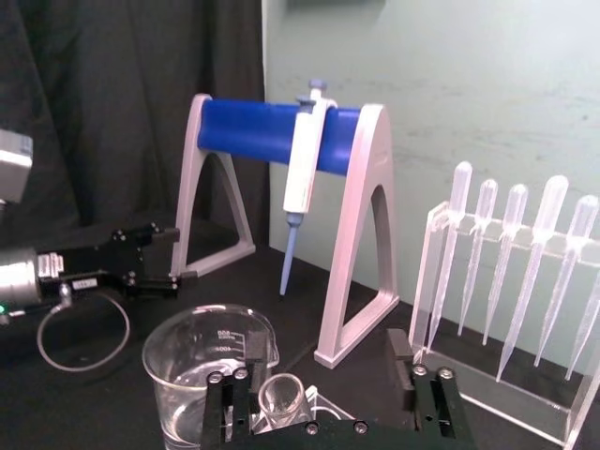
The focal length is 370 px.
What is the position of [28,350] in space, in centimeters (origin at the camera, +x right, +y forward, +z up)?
(-31.7, 42.8, -14.6)

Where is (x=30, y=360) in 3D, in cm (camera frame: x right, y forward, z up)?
(-30.3, 41.3, -15.2)

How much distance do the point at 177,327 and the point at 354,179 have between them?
0.21m

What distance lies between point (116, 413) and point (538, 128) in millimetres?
723

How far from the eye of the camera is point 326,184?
95.3 cm

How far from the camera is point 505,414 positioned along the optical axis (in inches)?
13.79

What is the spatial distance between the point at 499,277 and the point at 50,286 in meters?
0.42

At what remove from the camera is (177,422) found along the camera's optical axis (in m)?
0.25

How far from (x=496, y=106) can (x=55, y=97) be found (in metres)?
0.81

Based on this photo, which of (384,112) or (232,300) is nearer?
(384,112)

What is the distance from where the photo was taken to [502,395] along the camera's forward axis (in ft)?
1.22

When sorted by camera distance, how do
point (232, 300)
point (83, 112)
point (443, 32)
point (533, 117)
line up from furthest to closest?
1. point (83, 112)
2. point (443, 32)
3. point (533, 117)
4. point (232, 300)

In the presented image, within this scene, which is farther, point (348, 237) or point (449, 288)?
point (449, 288)

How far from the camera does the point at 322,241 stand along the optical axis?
3.368 ft

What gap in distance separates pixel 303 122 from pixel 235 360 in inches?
9.38

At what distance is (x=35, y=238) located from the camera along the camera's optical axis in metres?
0.72

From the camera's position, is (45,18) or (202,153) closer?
(202,153)

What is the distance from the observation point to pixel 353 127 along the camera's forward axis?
37.9 centimetres

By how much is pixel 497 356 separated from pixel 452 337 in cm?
5.3

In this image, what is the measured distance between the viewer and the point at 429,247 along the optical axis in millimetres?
344

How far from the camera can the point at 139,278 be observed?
384 millimetres

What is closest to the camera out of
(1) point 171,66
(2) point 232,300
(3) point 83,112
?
(2) point 232,300

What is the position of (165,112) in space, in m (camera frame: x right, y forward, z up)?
(-0.304, 0.836, 0.257)
